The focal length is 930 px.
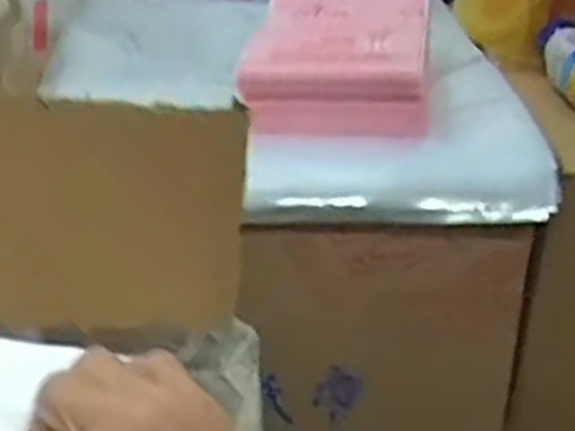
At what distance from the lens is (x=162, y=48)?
0.74m

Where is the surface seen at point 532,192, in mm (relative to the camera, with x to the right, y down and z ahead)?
(156, -15, 595)

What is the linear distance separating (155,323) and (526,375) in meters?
0.34

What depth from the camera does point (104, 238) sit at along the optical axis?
47.8cm

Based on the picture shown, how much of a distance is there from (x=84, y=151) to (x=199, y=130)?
0.195 feet

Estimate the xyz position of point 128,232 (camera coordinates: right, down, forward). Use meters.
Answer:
(-0.082, 0.009, 0.478)

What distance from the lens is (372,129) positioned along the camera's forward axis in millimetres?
618

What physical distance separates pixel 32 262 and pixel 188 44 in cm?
31.1

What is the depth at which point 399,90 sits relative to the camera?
0.60 meters

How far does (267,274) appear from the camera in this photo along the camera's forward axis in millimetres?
621

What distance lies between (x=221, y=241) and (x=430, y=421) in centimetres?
29.6

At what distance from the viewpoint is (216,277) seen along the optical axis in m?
0.50

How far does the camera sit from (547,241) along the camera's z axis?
644mm

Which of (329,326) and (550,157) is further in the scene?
(329,326)

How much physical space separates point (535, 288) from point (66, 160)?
368 millimetres

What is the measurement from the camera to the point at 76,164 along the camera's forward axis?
1.496ft

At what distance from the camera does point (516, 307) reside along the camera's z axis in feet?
2.21

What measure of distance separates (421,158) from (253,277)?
0.447 feet

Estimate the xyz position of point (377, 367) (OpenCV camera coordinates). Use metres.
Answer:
(0.064, 0.108, 0.670)
